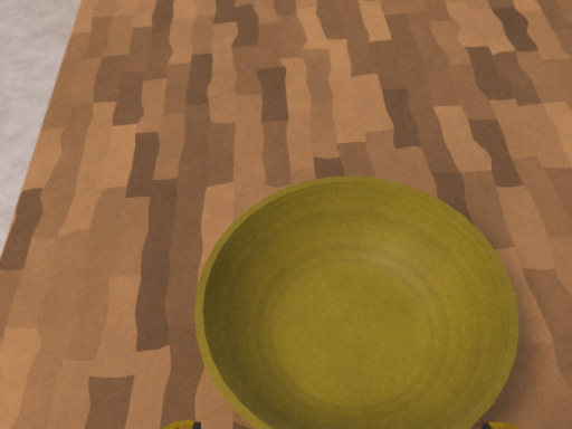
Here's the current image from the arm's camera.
1. Estimate the true distance between the bowl near (x=355, y=311) and the surface at (x=358, y=112).
around 12.0 cm
2. Estimate the true distance between the surface at (x=391, y=183) and the surface at (x=558, y=121).
around 11.7 cm
3. Estimate the true distance between the surface at (x=136, y=169) and the surface at (x=474, y=329).
around 17.6 cm
4. Estimate the true distance between the surface at (x=246, y=131) and the surface at (x=38, y=234).
around 11.3 cm
5. At what distance from the camera does the surface at (x=558, y=121) appear?
around 27.8 cm
6. I'm trying to tell which is farther from the camera, the surface at (x=358, y=112) or the bowl near (x=355, y=311).
the surface at (x=358, y=112)
7. Is the gap between the camera and the surface at (x=38, y=234) smaller than 30 cm?
yes
8. Work out whether the surface at (x=474, y=329) or the surface at (x=246, y=131) is the more distant one.
the surface at (x=246, y=131)
